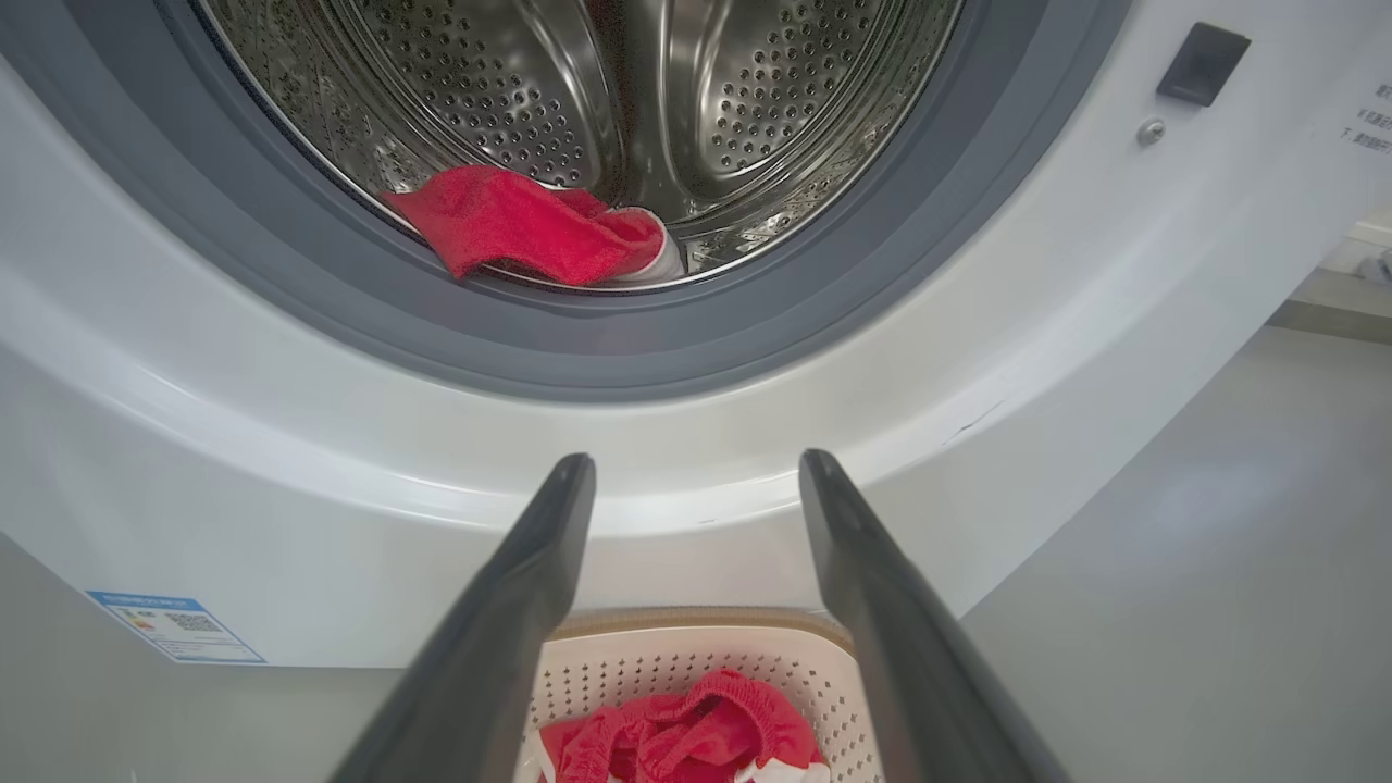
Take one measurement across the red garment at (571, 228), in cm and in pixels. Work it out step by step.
True size ≈ 13.0 cm
Edge pixels: (404, 216), (663, 235)
Apparent size = sqrt((663 - 404)^2 + (235 - 216)^2) = 260 px
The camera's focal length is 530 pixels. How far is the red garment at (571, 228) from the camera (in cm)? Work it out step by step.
Distance = focal length * true size / apparent size = 530 * 13.0 / 260 = 26.5 cm
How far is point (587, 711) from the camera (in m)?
0.39
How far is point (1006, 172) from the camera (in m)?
0.18
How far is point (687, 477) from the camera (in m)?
0.28
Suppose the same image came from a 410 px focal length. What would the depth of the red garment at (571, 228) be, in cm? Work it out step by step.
Distance = focal length * true size / apparent size = 410 * 13.0 / 260 = 20.5 cm
